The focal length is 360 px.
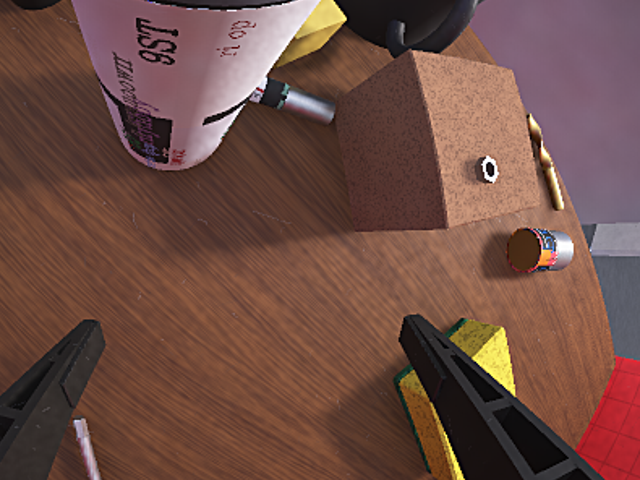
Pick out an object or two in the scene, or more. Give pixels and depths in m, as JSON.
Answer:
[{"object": "nut", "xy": [490, 169], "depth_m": 0.141}, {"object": "box", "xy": [435, 145], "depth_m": 0.130}, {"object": "battery", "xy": [294, 101], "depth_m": 0.168}]

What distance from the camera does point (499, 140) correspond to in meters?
0.149

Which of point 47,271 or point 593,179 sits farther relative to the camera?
point 593,179

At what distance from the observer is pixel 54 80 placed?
0.422 feet

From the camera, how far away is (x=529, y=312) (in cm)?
27.6

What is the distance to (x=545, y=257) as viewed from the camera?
0.232m

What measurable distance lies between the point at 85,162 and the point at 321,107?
11.9 centimetres

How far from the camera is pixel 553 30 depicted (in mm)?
429

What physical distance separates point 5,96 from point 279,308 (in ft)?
0.591

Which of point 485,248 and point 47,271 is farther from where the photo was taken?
point 485,248

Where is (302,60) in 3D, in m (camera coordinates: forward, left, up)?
(0.185, 0.007, 0.100)

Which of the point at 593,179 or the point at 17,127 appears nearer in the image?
the point at 17,127

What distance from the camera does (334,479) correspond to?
0.649 ft

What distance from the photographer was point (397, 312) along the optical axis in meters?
0.212

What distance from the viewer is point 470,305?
24.0 cm

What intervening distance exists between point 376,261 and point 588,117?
1.934 feet

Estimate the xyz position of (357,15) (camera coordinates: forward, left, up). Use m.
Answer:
(0.185, -0.028, 0.132)

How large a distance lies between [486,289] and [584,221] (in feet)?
2.129
